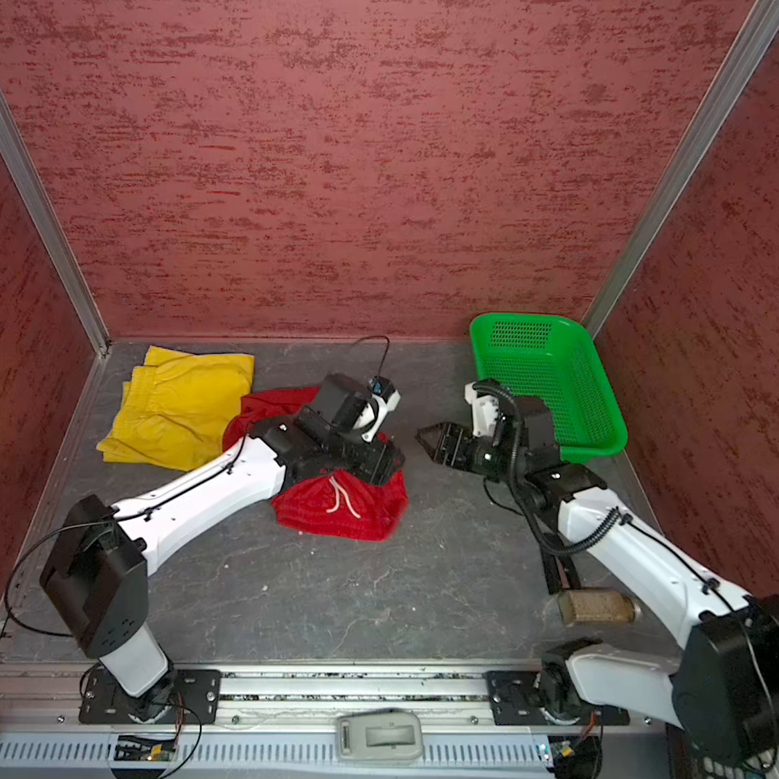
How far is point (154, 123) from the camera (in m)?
0.867
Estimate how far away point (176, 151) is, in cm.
89.9
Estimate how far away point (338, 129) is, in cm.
87.1
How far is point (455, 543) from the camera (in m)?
0.916
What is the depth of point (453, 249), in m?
1.066
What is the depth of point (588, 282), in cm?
114.1
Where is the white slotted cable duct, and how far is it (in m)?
(476, 746), 0.721 m
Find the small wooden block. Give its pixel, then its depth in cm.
(576, 606), 80.0 cm
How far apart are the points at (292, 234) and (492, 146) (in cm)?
40.8
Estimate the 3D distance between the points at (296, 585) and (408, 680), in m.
0.227
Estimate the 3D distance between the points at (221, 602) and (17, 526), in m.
0.424
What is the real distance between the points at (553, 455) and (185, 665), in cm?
64.1
